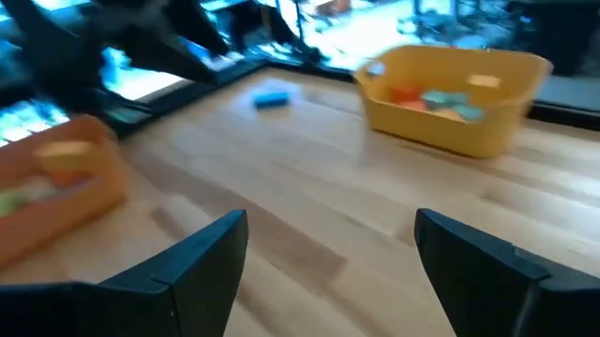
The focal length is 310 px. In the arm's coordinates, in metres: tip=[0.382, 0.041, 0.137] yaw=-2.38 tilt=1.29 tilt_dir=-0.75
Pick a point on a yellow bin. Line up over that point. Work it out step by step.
Yellow bin: at (501, 76)
Spot straight below the gripper: below the picture
Gap right in the picture: about 0.223 m
Gap up in the picture: about 0.309 m
Picture right, in the arm's axes = (cos(yaw), sin(yaw)) = (cos(-2.38), sin(-2.38)) = (-0.724, -0.690)
Picture up, in the arm's axes = (-sin(yaw), cos(yaw)) = (0.690, -0.724)
Move = gap right * picture right + gap up * picture up = 0.223 * (-0.724, -0.690) + 0.309 * (0.690, -0.724) = (0.052, -0.378) m
New position = tip + move = (0.382, 0.041) + (0.052, -0.378) = (0.434, -0.337) m
Length of the move = sqrt(0.052^2 + (-0.378)^2) = 0.382 m
Lined up before moving (within 0.02 m)? 0.382 >= 0.02, so no
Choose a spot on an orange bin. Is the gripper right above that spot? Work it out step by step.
Orange bin: at (38, 223)
Spot straight below the gripper: below the picture
Gap right in the picture: about -0.317 m
Gap up in the picture: about 0.143 m
Picture right, in the arm's axes = (cos(yaw), sin(yaw)) = (cos(-2.38), sin(-2.38)) = (-0.724, -0.690)
Picture up, in the arm's axes = (-sin(yaw), cos(yaw)) = (0.690, -0.724)
Move = gap right * picture right + gap up * picture up = -0.317 * (-0.724, -0.690) + 0.143 * (0.690, -0.724) = (0.328, 0.115) m
New position = tip + move = (0.382, 0.041) + (0.328, 0.115) = (0.710, 0.156) m
Length of the move = sqrt(0.328^2 + 0.115^2) = 0.348 m
Lined up (within 0.02 m)? 0.348 >= 0.02, so no
